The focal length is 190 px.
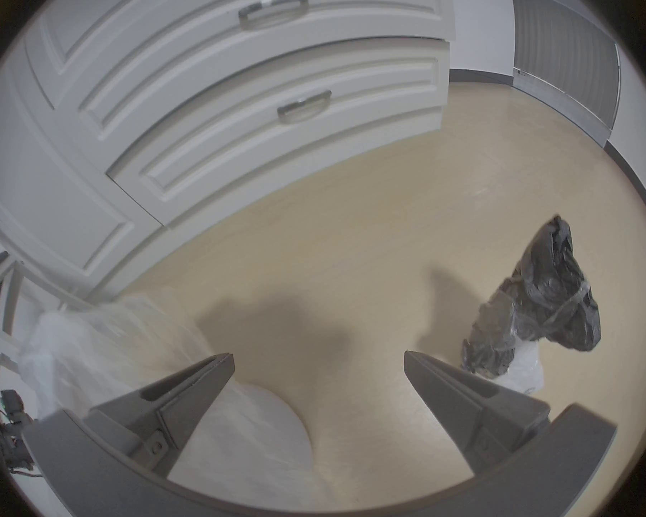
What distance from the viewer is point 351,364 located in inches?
8.49

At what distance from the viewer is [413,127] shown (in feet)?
1.358

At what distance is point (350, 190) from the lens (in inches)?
14.67

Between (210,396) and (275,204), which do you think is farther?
(275,204)

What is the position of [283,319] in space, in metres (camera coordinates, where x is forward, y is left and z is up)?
(0.268, 0.059, -0.092)

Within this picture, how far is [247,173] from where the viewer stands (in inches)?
14.08

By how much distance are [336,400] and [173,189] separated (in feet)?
1.552

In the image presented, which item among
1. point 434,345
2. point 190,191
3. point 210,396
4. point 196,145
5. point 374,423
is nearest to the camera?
point 210,396

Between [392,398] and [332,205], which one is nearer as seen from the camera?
[392,398]

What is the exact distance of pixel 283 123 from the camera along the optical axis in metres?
0.308

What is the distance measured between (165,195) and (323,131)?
0.363 m

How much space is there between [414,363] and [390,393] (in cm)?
15.2

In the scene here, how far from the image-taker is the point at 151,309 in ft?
1.112

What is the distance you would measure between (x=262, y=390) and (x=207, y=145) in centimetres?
42.1

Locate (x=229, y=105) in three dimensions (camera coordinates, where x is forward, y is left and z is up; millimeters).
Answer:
(242, 157, 264)

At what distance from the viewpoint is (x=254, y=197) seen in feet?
1.376

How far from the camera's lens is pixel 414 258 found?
0.878 feet

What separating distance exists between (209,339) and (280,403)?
168mm

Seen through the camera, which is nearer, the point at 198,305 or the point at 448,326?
the point at 448,326

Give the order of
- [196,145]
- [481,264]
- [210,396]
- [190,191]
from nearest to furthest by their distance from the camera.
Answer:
[210,396] → [481,264] → [196,145] → [190,191]

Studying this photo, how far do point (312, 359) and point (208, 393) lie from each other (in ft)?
0.615

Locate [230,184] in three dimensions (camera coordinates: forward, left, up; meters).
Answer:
(0.365, 0.202, 0.163)

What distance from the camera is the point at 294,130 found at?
32.7 cm
